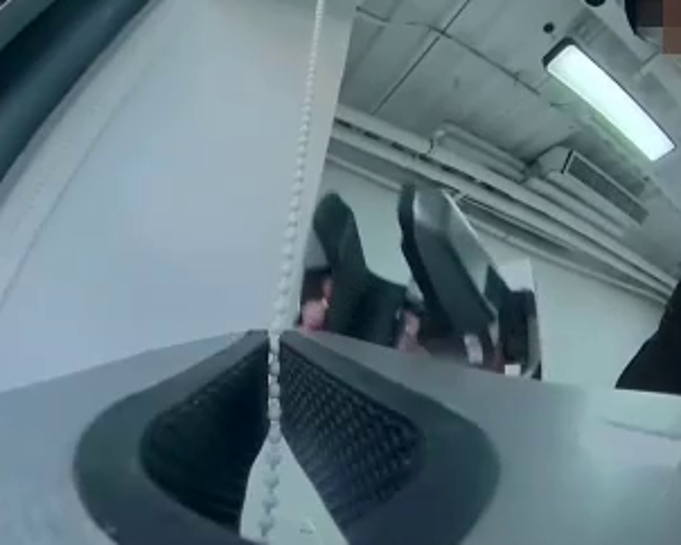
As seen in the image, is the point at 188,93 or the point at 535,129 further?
the point at 535,129

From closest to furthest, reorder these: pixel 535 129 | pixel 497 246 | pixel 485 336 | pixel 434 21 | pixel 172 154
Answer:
1. pixel 485 336
2. pixel 172 154
3. pixel 434 21
4. pixel 535 129
5. pixel 497 246

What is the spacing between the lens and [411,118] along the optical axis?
6.810 ft

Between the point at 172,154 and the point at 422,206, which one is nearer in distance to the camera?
the point at 422,206

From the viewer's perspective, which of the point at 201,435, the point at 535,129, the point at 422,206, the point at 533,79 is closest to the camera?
the point at 201,435

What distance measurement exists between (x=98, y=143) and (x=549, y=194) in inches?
104.70

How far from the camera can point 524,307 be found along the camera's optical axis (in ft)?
0.645

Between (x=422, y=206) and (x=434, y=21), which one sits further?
(x=434, y=21)

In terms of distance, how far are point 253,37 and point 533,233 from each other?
9.482ft

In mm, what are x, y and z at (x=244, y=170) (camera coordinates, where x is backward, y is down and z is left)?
(-244, -77, 72)

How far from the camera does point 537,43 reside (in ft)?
4.726

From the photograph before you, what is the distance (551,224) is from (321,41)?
105.88 inches

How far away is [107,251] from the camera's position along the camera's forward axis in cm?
18.9

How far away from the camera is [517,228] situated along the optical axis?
8.582 feet

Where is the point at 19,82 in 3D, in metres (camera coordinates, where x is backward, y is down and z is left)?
(-0.142, -0.119, 0.219)

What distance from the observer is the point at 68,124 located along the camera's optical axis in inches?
7.29

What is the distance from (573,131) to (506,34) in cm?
88.4

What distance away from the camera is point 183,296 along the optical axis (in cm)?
20.8

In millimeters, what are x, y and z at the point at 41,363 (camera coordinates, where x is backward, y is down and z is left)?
(-161, 67, 170)

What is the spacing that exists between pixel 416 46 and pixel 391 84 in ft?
0.990

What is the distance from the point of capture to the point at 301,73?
0.956 ft

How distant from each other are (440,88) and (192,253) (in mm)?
2040

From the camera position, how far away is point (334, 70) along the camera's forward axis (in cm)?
31.1
